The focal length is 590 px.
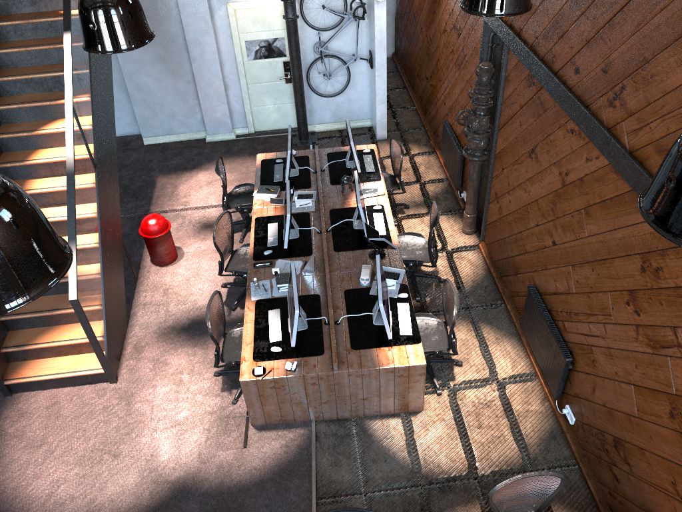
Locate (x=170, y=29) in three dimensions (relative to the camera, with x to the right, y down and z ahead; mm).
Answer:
(-2696, -3582, 9356)

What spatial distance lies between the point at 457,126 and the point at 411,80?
3.31 metres

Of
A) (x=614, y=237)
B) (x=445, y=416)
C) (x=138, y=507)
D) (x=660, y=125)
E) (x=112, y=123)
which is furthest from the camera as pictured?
(x=112, y=123)

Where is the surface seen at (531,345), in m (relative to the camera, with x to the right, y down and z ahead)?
(2.00, 0.94, 6.22)

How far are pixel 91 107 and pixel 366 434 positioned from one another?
185 inches

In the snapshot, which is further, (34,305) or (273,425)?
(34,305)

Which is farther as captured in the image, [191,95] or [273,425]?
[191,95]

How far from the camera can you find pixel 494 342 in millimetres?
6600

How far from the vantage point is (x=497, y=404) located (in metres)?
5.98

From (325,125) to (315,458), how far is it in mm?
6476

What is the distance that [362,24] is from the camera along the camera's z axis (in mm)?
9465

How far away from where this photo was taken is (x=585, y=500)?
5182 millimetres

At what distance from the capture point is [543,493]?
4.40 metres

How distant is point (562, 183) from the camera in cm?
523

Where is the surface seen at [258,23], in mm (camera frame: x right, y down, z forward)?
(-1323, -3715, 9427)

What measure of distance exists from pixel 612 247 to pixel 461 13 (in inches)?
175

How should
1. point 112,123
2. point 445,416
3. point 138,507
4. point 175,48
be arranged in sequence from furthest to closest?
point 175,48 > point 112,123 > point 445,416 > point 138,507

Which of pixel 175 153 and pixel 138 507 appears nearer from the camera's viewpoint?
pixel 138 507

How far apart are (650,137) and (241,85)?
24.7 feet

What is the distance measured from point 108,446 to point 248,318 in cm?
185

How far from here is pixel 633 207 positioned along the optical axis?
4.14 m

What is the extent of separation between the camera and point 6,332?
6.47 metres

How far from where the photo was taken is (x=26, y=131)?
6.70 m
